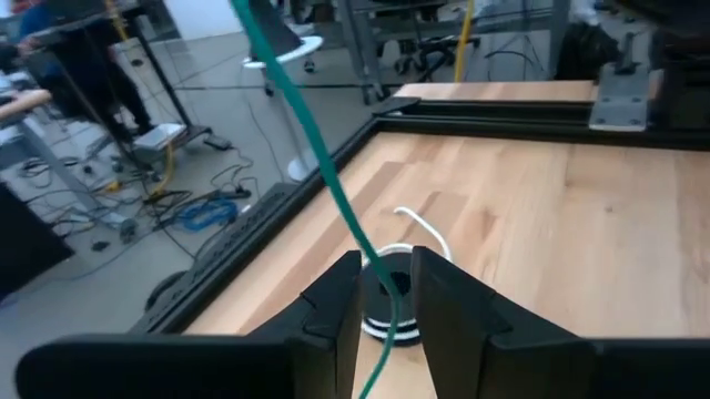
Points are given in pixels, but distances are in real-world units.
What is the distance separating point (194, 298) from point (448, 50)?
9.421ft

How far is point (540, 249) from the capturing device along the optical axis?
31.2 centimetres

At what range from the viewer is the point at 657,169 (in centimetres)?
35.4

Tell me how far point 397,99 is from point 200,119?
3.102 meters

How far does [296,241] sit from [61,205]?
2.649 metres

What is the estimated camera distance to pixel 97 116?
2.360 metres

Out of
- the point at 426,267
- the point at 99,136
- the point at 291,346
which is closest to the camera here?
the point at 291,346

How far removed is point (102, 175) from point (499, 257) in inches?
125.28

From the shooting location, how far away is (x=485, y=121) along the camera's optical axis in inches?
18.69

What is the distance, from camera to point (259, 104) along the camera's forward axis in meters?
3.206

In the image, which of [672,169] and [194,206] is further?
[194,206]

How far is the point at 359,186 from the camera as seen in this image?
45.5cm

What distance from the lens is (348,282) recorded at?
79 millimetres

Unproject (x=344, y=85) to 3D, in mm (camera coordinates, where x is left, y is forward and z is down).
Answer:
(113, 3029, -989)

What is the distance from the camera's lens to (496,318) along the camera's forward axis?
0.206 ft

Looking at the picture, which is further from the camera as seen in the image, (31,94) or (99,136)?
(99,136)

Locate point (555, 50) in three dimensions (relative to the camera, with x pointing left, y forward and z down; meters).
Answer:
(-0.932, 1.681, -0.722)

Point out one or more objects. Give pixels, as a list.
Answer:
- teal-green cord [323,166]
